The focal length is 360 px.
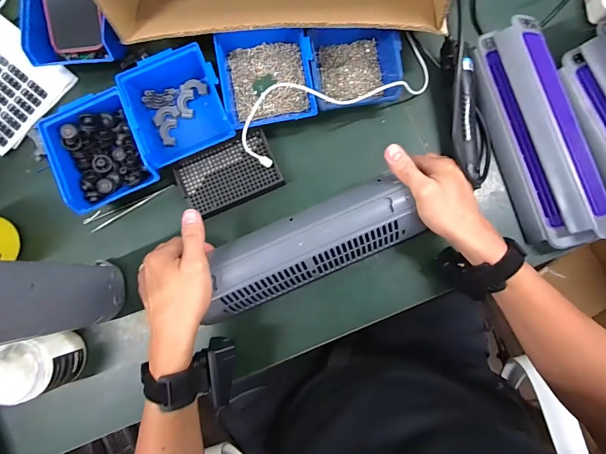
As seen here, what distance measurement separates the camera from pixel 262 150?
496 mm

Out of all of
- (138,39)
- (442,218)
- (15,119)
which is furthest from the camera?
(15,119)

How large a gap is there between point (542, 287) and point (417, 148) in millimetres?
232

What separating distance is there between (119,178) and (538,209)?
1.866 ft

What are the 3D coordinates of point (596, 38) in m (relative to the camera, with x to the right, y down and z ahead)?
(0.375, -0.241, 0.447)

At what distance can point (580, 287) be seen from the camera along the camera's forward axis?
3.798 ft

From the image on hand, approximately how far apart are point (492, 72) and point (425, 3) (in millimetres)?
127

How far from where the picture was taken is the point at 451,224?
374 mm

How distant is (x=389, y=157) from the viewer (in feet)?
1.278

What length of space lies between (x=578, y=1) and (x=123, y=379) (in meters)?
0.850

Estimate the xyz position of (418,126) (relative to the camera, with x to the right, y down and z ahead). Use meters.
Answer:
(0.164, -0.142, 0.499)

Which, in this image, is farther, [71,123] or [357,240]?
[71,123]

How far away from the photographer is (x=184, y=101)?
51.6 centimetres

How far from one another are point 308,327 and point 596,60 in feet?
1.686

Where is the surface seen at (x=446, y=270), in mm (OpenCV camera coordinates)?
(185, 56, 455)

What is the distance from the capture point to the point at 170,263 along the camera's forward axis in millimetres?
386

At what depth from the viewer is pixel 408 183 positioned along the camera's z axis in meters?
0.386

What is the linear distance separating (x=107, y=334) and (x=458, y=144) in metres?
0.549

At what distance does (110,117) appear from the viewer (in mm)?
496

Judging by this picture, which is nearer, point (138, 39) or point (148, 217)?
point (138, 39)

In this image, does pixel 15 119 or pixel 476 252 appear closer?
pixel 476 252

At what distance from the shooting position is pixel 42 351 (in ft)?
1.428

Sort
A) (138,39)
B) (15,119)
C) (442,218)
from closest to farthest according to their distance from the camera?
(442,218), (138,39), (15,119)
